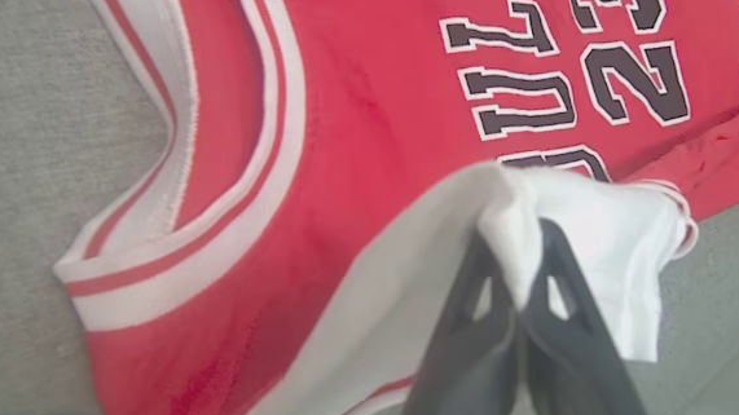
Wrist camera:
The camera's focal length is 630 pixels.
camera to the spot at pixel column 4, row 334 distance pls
approx. 17.0 centimetres
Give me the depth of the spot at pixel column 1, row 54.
approx. 18.4 centimetres
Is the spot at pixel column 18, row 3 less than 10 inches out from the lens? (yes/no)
yes
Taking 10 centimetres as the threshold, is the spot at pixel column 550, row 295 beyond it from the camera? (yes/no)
no
